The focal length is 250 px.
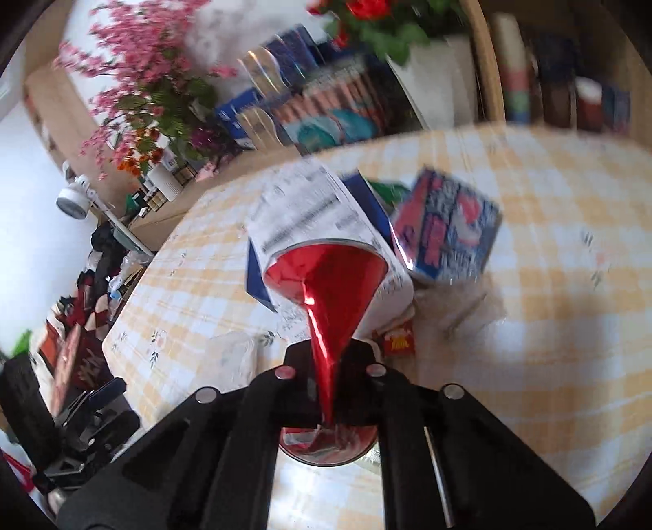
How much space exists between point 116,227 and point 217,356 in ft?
5.700

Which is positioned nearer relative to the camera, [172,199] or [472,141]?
[472,141]

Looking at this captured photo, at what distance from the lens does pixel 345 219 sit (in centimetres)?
21.0

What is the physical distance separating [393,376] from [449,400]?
2.1 cm

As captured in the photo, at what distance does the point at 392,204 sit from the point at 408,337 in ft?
0.392

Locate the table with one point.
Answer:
(551, 327)

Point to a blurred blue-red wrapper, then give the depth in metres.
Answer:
(446, 235), 0.196 metres

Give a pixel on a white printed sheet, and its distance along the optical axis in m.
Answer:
(309,204), 0.220 m

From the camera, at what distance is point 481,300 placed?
0.164 metres

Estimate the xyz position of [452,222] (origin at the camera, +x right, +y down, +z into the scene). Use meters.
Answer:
(0.112, -0.035, 0.202)

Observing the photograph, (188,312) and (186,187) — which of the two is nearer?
(188,312)

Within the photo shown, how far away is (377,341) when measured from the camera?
0.586 feet

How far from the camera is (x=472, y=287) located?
0.564ft

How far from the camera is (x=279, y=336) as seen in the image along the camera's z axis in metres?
0.236

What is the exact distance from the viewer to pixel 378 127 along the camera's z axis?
440 millimetres

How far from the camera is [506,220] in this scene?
0.206m

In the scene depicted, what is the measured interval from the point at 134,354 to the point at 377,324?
0.417 m

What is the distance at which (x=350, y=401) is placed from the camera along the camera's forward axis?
0.070 m

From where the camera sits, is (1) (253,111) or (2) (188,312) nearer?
(2) (188,312)

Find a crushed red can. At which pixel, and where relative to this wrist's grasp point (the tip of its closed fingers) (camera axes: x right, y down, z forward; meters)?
[326, 281], offset (-0.001, -0.029, -0.039)

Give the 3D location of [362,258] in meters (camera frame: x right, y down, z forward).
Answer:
(0.014, -0.001, 0.101)
